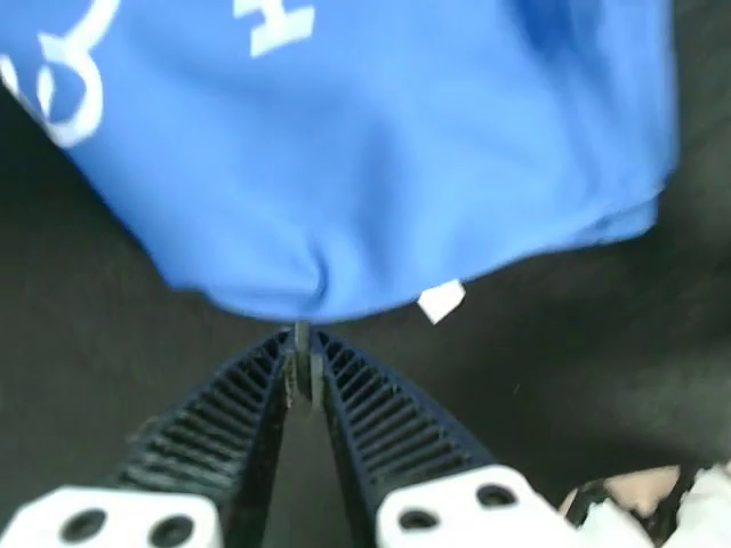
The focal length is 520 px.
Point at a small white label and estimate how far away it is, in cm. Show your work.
Location: (442, 299)
Endpoints: (424, 312), (460, 283)
Apparent span = √((460 − 424)² + (312 − 283)²) = 46 px
Real span ≈ 1.7 cm
Distance from the camera = focal length × real span / apparent span = 520 × 1.7 / 46 = 19.2 cm
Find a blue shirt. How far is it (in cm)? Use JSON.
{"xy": [366, 150], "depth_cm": 17.2}
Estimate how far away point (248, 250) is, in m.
0.173
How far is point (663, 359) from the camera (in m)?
0.193
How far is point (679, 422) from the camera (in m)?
0.198
